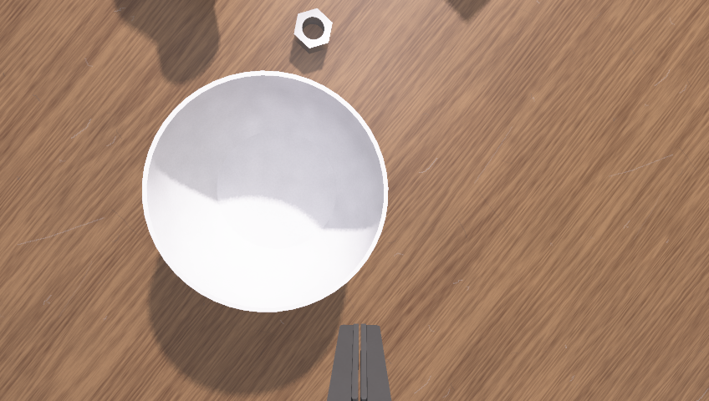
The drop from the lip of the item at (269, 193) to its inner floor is 4.7 centimeters.
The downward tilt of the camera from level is 83°.
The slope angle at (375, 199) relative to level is 80°.
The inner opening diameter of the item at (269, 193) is 10.4 centimeters.
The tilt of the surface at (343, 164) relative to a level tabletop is 53°.
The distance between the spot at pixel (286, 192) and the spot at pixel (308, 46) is 8.2 centimeters.
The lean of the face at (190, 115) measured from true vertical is 8°.
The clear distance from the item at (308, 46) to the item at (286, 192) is 3.5 centimeters.
